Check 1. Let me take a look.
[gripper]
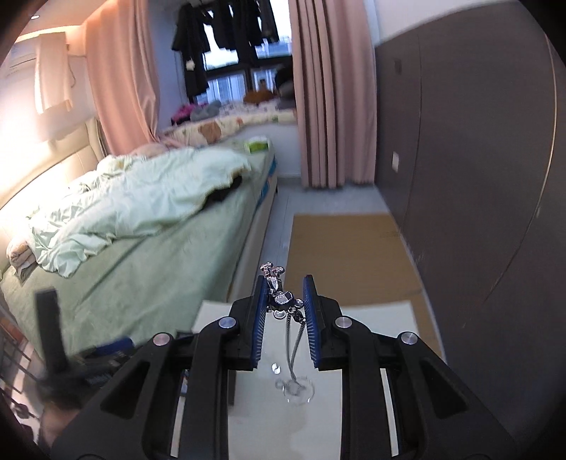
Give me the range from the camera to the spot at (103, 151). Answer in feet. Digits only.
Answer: 5.5
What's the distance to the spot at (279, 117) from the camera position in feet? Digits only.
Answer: 5.1
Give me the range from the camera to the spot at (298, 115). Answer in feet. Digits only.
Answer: 4.7
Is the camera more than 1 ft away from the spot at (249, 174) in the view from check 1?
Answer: yes
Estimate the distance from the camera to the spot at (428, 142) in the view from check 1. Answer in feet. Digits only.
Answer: 2.6
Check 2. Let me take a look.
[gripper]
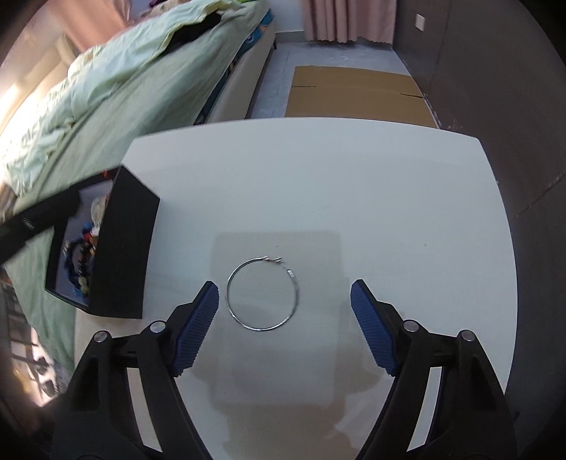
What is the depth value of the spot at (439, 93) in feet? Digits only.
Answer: 2.1
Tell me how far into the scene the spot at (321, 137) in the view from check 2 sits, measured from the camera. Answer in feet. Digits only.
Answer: 0.6
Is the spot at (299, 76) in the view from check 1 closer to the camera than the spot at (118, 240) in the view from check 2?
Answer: no
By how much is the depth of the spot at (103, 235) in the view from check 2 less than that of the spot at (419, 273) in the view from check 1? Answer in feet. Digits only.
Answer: 2.7
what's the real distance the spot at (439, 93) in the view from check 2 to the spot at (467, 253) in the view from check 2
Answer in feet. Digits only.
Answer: 3.2
